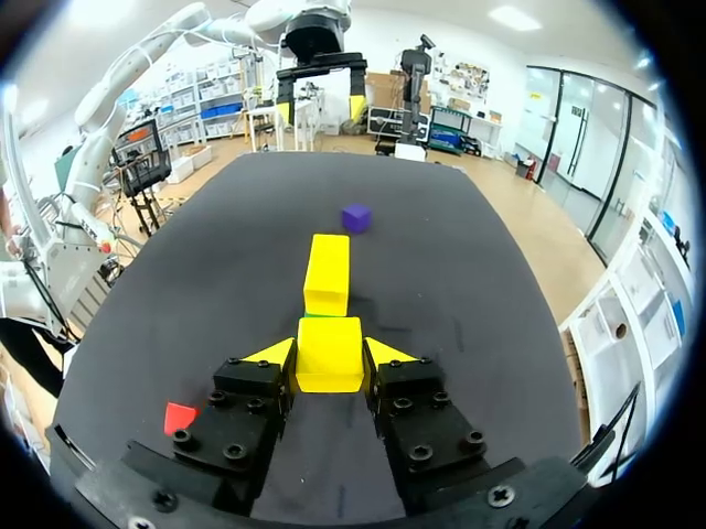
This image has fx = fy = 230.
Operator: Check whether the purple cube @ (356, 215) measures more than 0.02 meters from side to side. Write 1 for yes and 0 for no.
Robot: 1
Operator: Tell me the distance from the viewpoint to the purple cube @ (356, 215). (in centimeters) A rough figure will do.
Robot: 33 centimeters
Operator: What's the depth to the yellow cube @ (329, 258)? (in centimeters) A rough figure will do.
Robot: 18 centimeters
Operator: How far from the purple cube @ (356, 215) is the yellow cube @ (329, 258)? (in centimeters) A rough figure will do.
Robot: 17 centimeters
